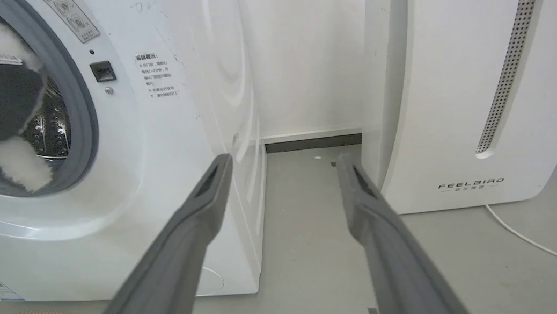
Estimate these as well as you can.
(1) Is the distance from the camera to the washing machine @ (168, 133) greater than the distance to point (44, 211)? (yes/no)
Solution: no
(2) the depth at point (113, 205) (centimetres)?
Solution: 40.8 centimetres
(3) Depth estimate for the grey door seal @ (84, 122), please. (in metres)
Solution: 0.324 metres
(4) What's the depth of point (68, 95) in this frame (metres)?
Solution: 0.302 metres
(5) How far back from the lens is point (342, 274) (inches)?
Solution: 22.4 inches
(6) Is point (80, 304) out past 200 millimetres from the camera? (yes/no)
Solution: yes
